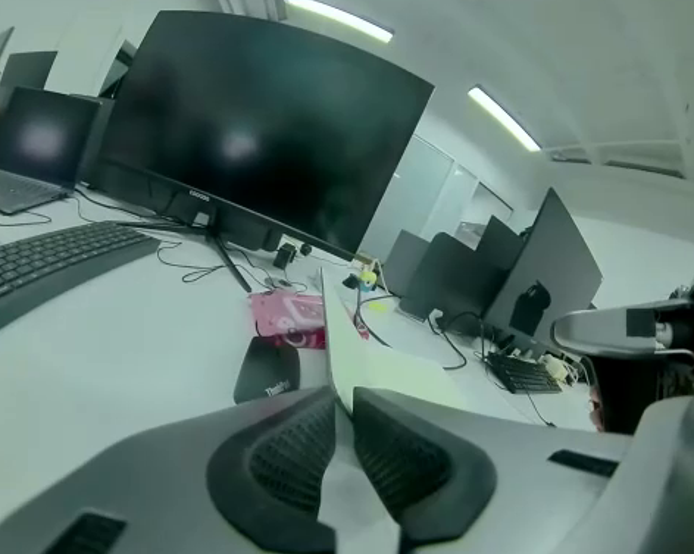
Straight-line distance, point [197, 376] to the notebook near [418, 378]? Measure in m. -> 0.273 meters
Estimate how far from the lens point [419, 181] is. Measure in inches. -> 119.9 inches
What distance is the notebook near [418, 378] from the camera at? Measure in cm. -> 29.5 centimeters
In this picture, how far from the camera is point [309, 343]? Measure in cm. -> 28.1 centimeters
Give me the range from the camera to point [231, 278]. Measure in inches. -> 14.1 inches
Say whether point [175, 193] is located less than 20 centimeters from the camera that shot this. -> No
